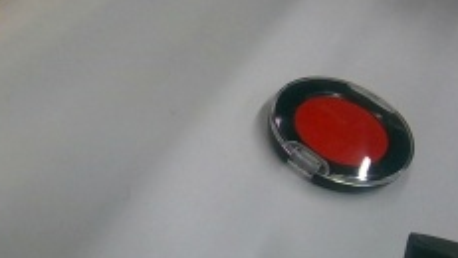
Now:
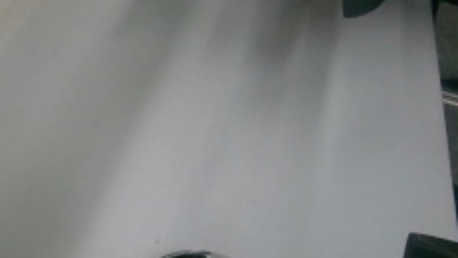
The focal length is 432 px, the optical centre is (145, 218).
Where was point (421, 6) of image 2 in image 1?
out of view
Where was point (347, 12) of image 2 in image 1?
out of view
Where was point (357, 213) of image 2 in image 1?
out of view
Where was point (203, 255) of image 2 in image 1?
[345, 84]
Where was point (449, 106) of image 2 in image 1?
out of view
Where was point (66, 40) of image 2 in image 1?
out of view
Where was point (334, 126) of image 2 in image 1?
out of view
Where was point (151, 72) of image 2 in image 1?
out of view
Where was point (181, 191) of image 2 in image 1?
[326, 52]
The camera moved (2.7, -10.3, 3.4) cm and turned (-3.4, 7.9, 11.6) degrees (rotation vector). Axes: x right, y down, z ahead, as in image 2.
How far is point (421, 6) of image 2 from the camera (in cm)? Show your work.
In image 1: out of view, so can't triangulate
Estimated depth ~ 28.9 cm
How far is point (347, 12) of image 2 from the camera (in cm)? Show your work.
In image 1: out of view, so can't triangulate
Estimated depth ~ 18.2 cm
